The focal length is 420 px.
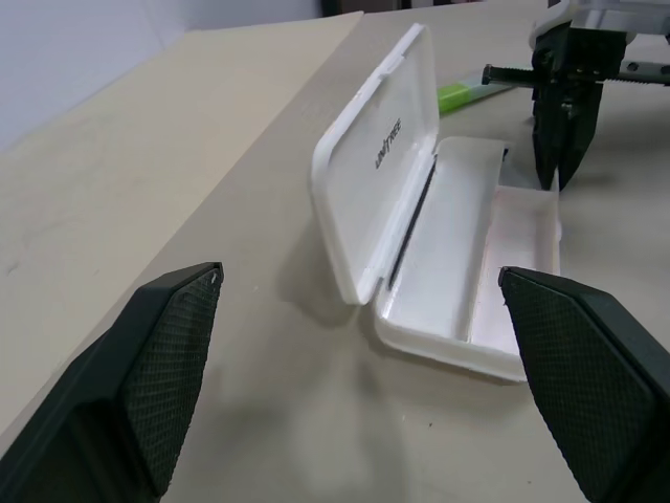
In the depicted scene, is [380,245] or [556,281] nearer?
[556,281]

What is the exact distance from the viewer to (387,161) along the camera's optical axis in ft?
0.763

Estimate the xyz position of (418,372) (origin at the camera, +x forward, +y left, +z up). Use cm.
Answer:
(19.8, -4.1, -5.7)

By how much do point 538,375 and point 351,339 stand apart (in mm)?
140

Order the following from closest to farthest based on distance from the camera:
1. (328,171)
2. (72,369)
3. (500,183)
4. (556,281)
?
(72,369) < (556,281) < (328,171) < (500,183)

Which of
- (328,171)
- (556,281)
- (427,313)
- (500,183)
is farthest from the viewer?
(500,183)

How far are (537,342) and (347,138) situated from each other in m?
0.120

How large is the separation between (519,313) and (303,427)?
0.417ft

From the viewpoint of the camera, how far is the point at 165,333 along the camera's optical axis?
69 mm

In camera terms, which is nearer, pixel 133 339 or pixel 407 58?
pixel 133 339

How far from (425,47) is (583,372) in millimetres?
242

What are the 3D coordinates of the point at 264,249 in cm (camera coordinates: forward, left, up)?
(28.4, 4.8, 0.3)

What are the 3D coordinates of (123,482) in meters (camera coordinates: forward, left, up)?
(0.062, 0.032, -0.035)

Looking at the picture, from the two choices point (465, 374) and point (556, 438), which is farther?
point (465, 374)

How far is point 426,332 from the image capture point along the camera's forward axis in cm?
19.7

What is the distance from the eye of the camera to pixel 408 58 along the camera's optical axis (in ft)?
0.774

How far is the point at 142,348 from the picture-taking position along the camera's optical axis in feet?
0.206

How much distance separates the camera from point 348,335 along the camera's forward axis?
221 mm

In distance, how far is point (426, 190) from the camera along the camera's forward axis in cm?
28.7

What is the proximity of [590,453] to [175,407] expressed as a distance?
0.235 ft

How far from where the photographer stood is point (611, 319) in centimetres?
6.9

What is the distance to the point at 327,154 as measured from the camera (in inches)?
6.30
